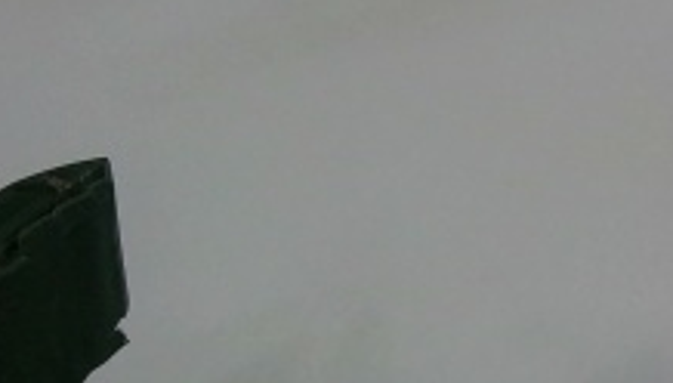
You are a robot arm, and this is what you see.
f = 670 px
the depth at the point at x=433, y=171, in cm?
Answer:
24.5 cm
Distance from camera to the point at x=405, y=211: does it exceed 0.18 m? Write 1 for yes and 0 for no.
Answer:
1
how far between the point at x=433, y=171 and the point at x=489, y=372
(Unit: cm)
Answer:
8.5 cm
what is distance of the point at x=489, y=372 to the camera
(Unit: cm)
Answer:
18.1 cm
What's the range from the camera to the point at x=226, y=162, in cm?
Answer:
25.7 cm
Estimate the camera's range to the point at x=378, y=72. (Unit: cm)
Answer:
29.8 cm
